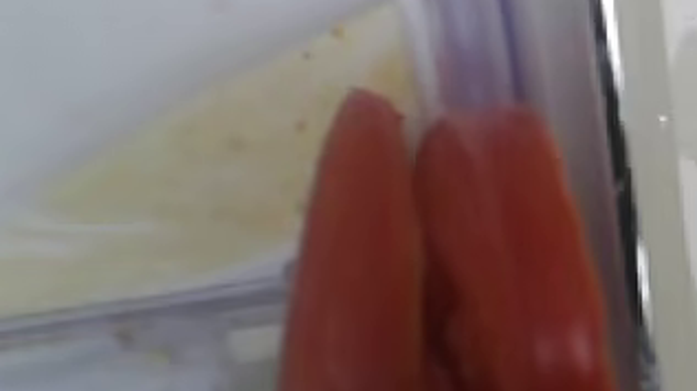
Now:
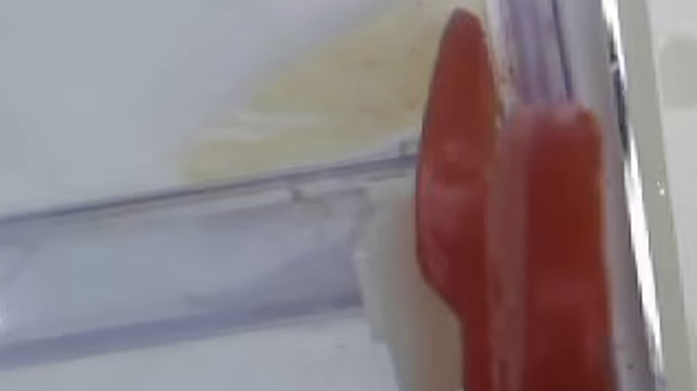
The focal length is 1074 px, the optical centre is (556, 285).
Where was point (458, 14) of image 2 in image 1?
[356, 95]
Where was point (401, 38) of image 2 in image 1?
[279, 108]
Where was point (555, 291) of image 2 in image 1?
moved
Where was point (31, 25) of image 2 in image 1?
out of view
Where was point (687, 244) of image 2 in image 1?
out of view
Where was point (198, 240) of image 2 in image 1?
out of view
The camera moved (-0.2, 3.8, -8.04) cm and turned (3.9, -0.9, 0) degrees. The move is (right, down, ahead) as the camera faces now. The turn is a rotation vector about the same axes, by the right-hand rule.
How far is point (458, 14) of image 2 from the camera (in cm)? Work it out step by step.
Same point in image 1: (356, 95)
Lens distortion: small
With the camera's turn undone = (356, 95) rotated by (-3.9, 0.9, 0) degrees = (375, 170)
Shift in y = 170 - 14 = 156 px
Pixels from centre = 170 - 285 = -115 px
Depth = (focal length × move down - pixels from centre × move ahead) / shift = (1074 × 3.8 - (-115) × (-8.04)) / 156 = (4081.2 - 924.6) / 156 = 3156.6 / 156 = 20.2 cm
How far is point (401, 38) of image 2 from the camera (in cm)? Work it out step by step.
Same point in image 1: (279, 108)
Lens distortion: small
With the camera's turn undone = (279, 108) rotated by (-3.9, 0.9, 0) degrees = (299, 183)
Shift in y = 183 - 38 = 145 px
Pixels from centre = 183 - 285 = -102 px
Depth = (focal length × move down - pixels from centre × move ahead) / shift = (1074 × 3.8 - (-102) × (-8.04)) / 145 = (4081.2 - 820.08) / 145 = 3261.12 / 145 = 22.5 cm
